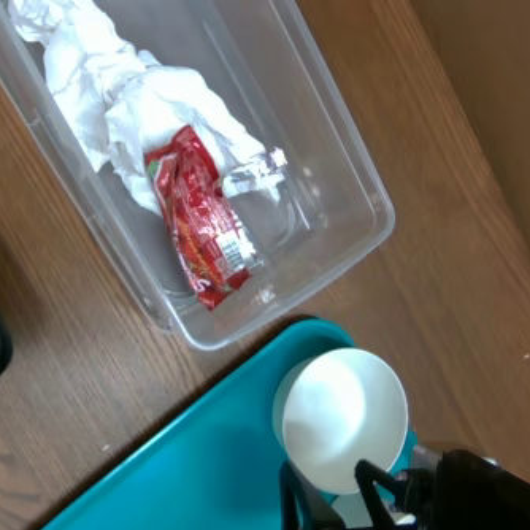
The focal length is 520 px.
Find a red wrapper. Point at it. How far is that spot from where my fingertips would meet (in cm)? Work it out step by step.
Where the fingertips would meet: at (185, 469), depth ≈ 9.5 cm
Red wrapper: at (215, 248), depth ≈ 41.3 cm
Ahead = object depth - fingertip depth = 41.3 - 9.5 = 31.8 cm
Right of the fingertips ≈ 2.1 cm
Down from the fingertips ≈ -6.5 cm
Total distance = √(ahead² + right² + down²) = √(31.8² + 2.1² + (-6.5)²) = 32.5 cm
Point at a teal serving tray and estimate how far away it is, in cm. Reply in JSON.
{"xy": [180, 513], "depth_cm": 43.2}
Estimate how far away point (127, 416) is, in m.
0.42
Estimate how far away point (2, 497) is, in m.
0.39
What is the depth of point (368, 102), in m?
0.50
